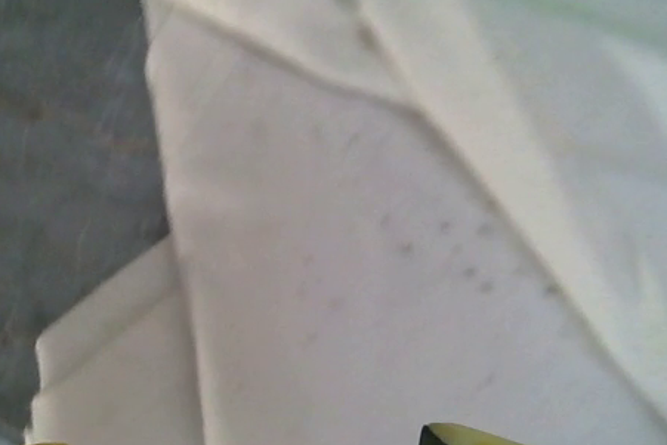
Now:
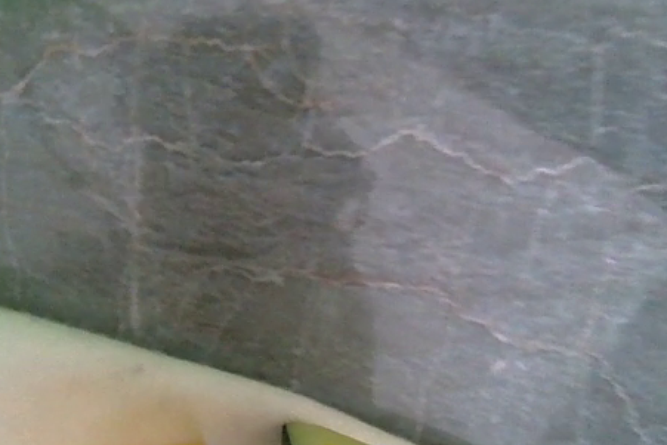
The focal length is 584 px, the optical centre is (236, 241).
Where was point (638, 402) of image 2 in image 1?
out of view
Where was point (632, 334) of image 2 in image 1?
out of view
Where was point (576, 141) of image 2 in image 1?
out of view
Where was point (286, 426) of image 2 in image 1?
on the gripper
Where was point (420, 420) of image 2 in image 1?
out of view
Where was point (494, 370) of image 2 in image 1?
out of view
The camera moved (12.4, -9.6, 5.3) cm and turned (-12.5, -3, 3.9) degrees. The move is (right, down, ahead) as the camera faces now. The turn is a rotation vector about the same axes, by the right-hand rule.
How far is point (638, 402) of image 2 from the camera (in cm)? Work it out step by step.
Same point in image 1: out of view, so can't triangulate
Estimated depth: about 9.8 cm
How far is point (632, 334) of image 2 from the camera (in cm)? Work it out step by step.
Same point in image 1: out of view, so can't triangulate
Estimated depth: about 9.5 cm
